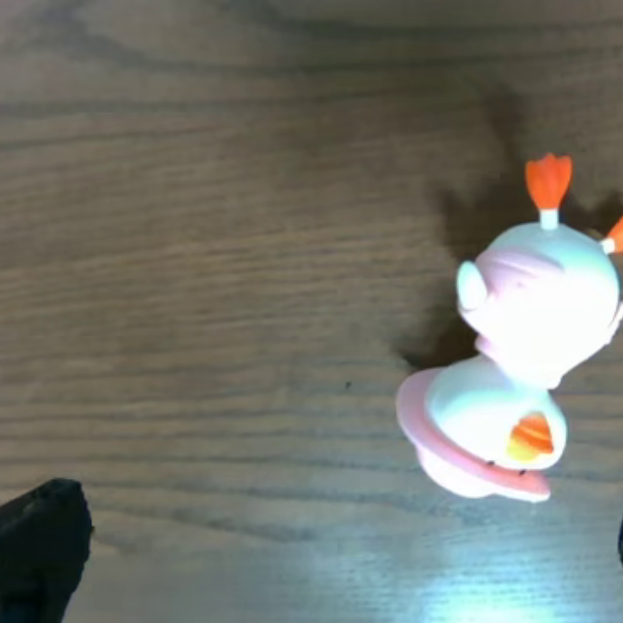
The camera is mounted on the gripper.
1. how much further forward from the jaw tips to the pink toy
roughly 10.1 cm
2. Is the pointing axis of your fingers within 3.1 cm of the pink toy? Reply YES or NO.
NO
